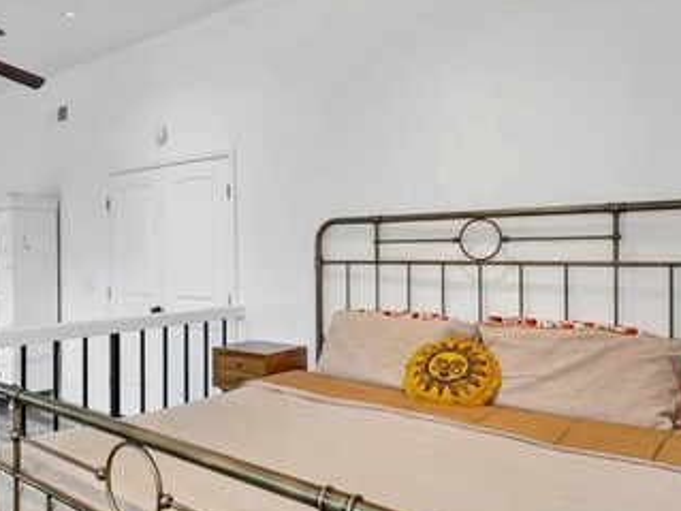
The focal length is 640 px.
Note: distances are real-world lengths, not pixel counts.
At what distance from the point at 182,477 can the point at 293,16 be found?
9.31ft

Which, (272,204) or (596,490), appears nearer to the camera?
(596,490)

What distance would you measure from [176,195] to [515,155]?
240 cm

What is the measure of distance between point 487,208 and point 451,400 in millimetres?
945

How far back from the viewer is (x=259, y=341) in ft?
12.9

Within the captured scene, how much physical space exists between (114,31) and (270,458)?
3.41m

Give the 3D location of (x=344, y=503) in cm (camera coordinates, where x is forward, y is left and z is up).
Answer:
(110, 0, -42)

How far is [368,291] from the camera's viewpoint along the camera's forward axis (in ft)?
11.5

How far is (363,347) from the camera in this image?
10.2 ft

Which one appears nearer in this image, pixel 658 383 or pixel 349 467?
pixel 349 467

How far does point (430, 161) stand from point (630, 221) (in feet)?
3.11

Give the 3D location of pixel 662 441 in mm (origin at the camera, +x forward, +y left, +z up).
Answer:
(2237, -1026, -597)

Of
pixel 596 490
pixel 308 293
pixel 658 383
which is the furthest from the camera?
pixel 308 293

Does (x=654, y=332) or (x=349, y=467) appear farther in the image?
(x=654, y=332)

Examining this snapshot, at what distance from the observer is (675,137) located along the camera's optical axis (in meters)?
2.69

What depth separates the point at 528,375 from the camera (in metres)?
2.67

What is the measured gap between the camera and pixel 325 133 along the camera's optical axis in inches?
143

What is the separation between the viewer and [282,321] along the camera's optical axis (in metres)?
3.85

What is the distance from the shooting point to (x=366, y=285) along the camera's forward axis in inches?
138

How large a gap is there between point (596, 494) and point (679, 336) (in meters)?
1.17

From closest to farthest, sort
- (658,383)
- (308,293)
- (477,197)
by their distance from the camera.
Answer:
(658,383), (477,197), (308,293)

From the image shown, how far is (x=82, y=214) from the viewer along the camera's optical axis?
519 cm

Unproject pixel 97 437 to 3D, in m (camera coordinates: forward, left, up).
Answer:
(2.16, 0.86, -0.63)
